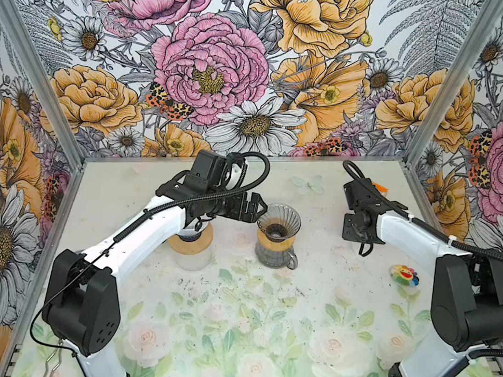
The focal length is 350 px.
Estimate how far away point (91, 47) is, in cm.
96.3
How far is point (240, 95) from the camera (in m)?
1.088
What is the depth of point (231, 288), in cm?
93.2
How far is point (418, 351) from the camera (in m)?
0.616
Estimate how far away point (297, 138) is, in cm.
121.3
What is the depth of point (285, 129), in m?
1.185
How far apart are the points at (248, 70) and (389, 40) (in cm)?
39.0
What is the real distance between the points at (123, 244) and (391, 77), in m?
0.918
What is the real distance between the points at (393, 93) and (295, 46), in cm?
35.8
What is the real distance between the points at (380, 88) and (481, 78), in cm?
25.1
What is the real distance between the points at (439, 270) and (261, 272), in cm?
51.9
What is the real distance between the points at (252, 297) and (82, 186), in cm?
67.4
